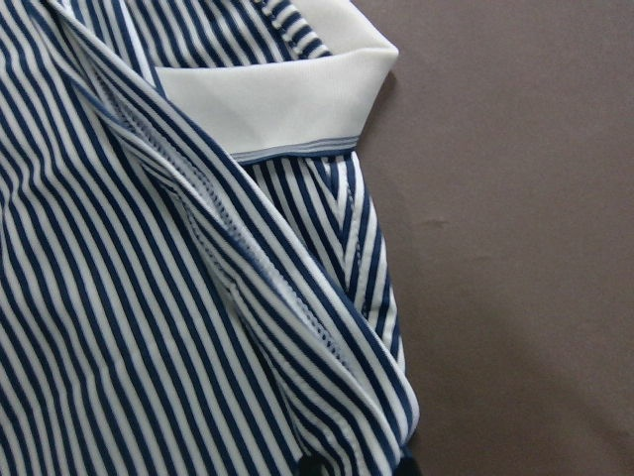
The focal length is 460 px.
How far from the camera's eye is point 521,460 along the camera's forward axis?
150 millimetres

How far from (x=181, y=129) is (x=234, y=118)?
20 mm

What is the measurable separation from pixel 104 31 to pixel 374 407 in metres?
0.18

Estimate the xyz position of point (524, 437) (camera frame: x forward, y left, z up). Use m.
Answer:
(0.151, -0.068, -0.067)

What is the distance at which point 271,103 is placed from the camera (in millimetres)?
171

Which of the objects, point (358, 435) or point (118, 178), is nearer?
point (358, 435)

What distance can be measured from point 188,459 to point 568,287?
0.14 meters

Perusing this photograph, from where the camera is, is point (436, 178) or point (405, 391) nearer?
point (405, 391)

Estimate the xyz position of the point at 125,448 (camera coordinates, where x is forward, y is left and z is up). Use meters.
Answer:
(0.157, 0.066, -0.073)

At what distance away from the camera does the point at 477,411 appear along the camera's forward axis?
0.507 ft

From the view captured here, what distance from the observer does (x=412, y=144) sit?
0.567 ft

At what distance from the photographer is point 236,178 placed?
0.523 feet

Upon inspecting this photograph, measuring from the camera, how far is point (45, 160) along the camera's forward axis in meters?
0.18

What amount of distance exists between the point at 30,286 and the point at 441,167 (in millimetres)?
161

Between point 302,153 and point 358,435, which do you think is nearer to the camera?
point 358,435

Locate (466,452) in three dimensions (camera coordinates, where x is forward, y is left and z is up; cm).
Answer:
(15.3, -4.9, -7.2)

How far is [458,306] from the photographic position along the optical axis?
0.528 feet

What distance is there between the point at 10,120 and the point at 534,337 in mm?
217

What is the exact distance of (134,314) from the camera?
167mm

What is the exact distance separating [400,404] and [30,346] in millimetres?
136

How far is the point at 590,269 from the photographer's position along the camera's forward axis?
158 millimetres
